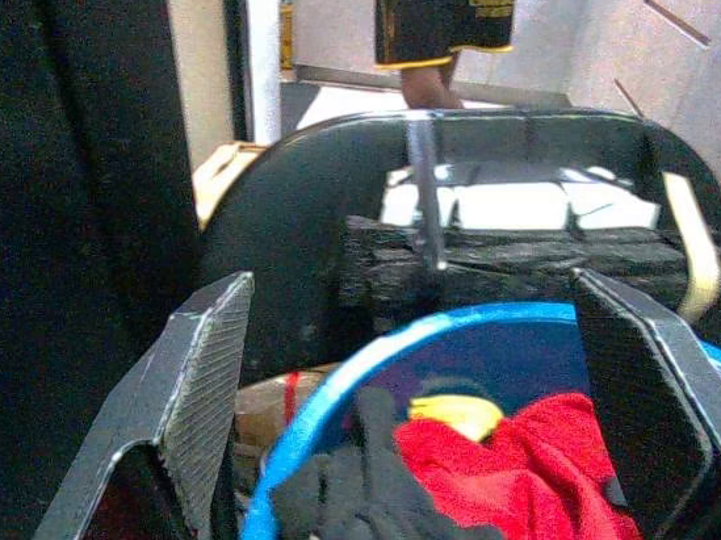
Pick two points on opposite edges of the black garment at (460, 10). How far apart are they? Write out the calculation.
True span ≈ 29.2 cm
Endpoints: (376, 10), (512, 10)
Span in the image = 512 - 376 = 136 px
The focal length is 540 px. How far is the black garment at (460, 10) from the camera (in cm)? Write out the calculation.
Depth = focal length · true span / span in the image = 540 · 29.2 / 136 = 115.9 cm
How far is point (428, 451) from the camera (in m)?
0.314
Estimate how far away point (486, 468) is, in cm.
31.1
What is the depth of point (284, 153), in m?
0.362
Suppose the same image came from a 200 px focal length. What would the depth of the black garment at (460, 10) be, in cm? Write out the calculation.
Depth = focal length · true span / span in the image = 200 · 29.2 / 136 = 42.9 cm
